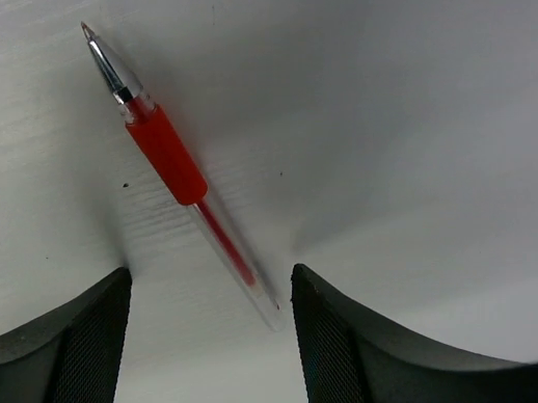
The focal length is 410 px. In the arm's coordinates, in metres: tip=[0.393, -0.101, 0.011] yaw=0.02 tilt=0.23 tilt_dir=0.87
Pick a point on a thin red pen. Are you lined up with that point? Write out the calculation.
Thin red pen: at (168, 156)
Going straight down, the gripper lands at: (207, 267)
Offset right in the image ≈ -0.011 m
Offset up in the image ≈ 0.053 m
Image right, in the arm's axes = (cos(yaw), sin(yaw)) = (cos(0.02), sin(0.02)) = (1.000, 0.020)
Image up, in the arm's axes = (-sin(yaw), cos(yaw)) = (-0.020, 1.000)
Move = offset right * image right + offset up * image up = -0.011 * (1.000, 0.020) + 0.053 * (-0.020, 1.000) = (-0.012, 0.053) m
Goal = tip + move = (0.393, -0.101) + (-0.012, 0.053) = (0.381, -0.048) m
Length of the move = sqrt((-0.012)^2 + 0.053^2) = 0.054 m
Lined up (within 0.02 m)? 0.054 >= 0.02, so no
